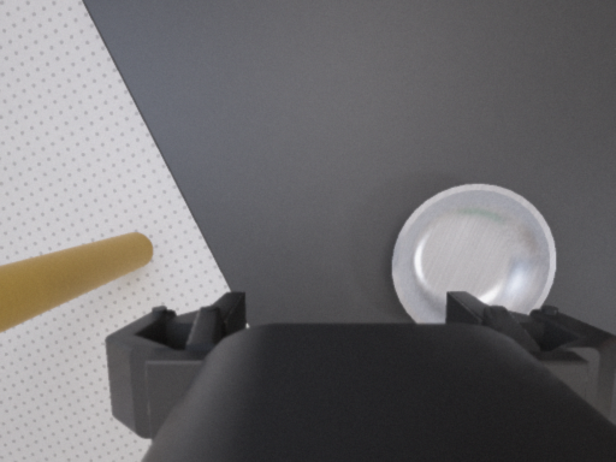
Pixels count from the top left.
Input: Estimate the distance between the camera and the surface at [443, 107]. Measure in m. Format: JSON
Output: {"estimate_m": 0.204}
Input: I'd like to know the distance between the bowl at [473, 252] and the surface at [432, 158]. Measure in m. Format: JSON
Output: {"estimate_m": 0.057}
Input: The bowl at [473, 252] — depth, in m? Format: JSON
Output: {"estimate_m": 0.209}
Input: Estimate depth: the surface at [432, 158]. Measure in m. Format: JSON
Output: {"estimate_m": 0.208}
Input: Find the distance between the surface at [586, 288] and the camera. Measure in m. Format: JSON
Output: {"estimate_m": 0.214}
